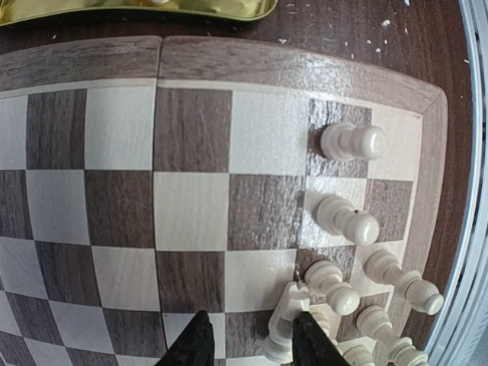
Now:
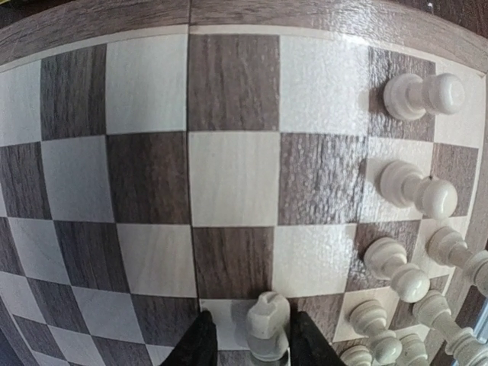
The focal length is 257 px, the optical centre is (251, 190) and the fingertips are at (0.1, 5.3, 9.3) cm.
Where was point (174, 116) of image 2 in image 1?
[142, 157]
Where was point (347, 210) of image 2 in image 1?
[288, 237]
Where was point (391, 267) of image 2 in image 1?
[326, 285]
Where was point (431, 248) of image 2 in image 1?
[368, 269]
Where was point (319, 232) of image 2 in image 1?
[264, 256]
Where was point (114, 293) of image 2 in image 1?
[88, 307]
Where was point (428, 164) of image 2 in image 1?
[362, 197]
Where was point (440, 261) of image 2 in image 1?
[376, 280]
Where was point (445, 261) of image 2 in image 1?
[381, 280]
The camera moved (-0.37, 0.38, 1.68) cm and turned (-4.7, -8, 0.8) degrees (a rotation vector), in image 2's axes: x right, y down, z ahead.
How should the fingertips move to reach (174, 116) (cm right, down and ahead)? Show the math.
In image 1: (142, 157)
Lens distortion: too large to triangulate
Depth ≈ 7.3 cm
Right of the camera ≈ -2.3 cm
Down from the camera ≈ -2.3 cm
From the fingertips = (right, down, depth) - fingertips = (-2.3, -2.3, 7.3) - (0.1, 5.3, 9.3) = (-2.4, -7.6, -2.0) cm
Is that point where the fingertips would close? no
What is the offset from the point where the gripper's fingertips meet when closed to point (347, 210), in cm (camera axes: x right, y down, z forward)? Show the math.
In image 1: (288, 237)
Lens distortion: too large to triangulate
Depth ≈ 8.4 cm
Right of the camera ≈ 3.3 cm
Down from the camera ≈ 0.7 cm
From the fingertips = (right, down, depth) - fingertips = (3.3, 0.7, 8.4) - (0.1, 5.3, 9.3) = (3.2, -4.6, -0.9) cm
Is that point where the fingertips would close? no
